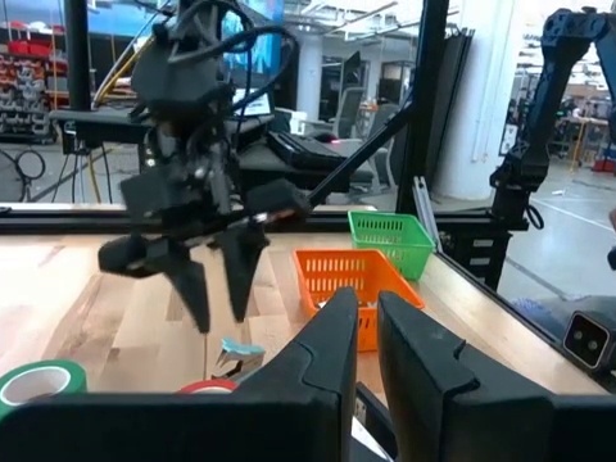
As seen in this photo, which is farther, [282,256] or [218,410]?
[282,256]

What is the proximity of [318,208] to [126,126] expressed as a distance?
0.499 metres

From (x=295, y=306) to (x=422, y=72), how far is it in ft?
1.523

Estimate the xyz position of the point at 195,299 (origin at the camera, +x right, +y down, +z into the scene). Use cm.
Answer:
(-9.5, 5.8, 35.8)

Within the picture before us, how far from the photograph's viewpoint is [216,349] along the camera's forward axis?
0.402 metres

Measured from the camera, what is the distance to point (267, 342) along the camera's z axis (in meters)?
0.422

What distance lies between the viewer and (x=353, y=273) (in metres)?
0.527

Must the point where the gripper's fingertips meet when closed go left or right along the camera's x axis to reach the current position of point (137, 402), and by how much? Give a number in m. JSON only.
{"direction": "left", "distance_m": 0.030}

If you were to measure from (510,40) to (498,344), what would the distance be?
12.348 feet

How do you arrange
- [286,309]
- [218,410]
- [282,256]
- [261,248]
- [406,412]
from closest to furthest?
[218,410], [406,412], [261,248], [286,309], [282,256]

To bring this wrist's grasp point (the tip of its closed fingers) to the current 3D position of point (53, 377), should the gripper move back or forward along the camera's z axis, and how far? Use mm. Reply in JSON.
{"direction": "forward", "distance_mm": 199}

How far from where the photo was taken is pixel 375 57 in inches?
141.40

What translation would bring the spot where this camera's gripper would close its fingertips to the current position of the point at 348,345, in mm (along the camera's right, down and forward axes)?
(-9, 1, -34)

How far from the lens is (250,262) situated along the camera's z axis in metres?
0.361

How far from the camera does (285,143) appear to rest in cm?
106.2

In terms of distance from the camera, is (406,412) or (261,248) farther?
(261,248)

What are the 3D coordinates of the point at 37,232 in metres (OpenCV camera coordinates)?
(-0.397, 0.003, 0.628)

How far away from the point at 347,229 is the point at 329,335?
26.77 inches

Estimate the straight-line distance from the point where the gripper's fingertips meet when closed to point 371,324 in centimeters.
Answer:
29.6

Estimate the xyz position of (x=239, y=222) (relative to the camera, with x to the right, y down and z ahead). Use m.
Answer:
(-0.057, -0.007, 0.350)

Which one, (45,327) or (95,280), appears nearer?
(45,327)

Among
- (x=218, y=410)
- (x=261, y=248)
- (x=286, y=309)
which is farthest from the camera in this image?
(x=286, y=309)

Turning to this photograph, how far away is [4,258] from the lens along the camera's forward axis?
0.542 meters

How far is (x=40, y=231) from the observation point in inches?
24.80

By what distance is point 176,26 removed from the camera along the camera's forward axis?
32.8 centimetres

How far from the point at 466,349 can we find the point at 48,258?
0.605m

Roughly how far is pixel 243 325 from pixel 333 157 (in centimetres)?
59.3
